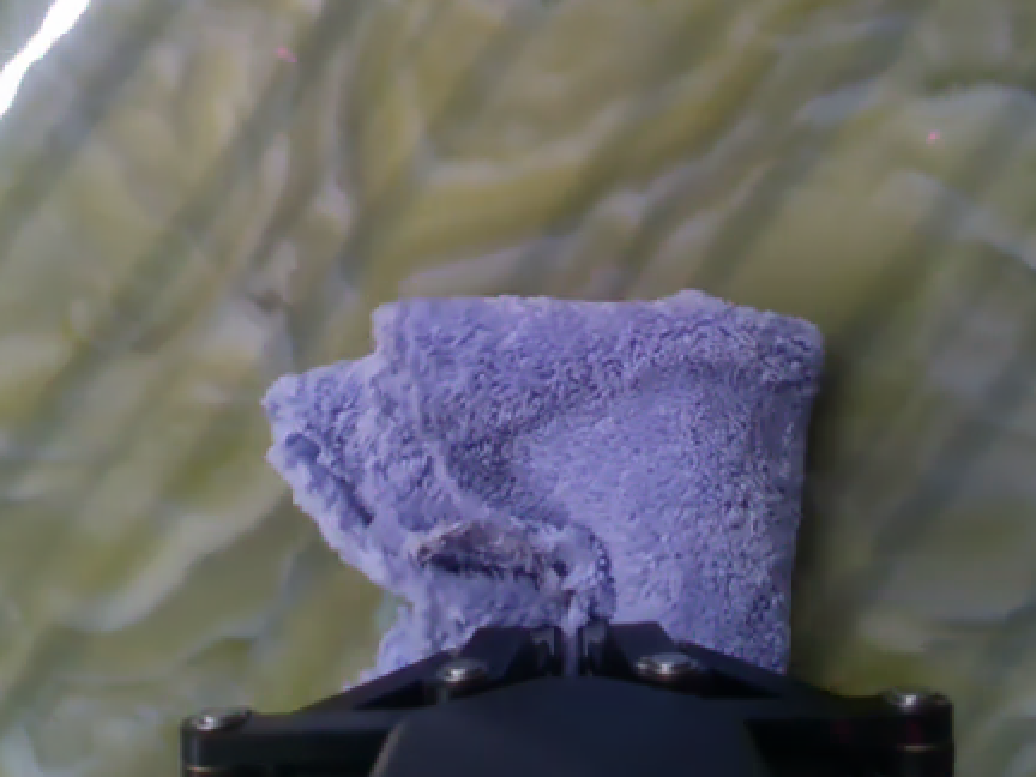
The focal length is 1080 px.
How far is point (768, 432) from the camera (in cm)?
24.0
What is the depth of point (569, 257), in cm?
28.5
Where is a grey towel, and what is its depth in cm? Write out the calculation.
Pixel: (540, 466)
Endpoints: (291, 483), (800, 480)
Apparent size = √((800 − 291)² + (483 − 480)²) = 509 px
True size ≈ 11.2 cm
Depth = focal length × true size ÷ apparent size = 1080 × 11.2 ÷ 509 = 23.8 cm
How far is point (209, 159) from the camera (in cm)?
28.7
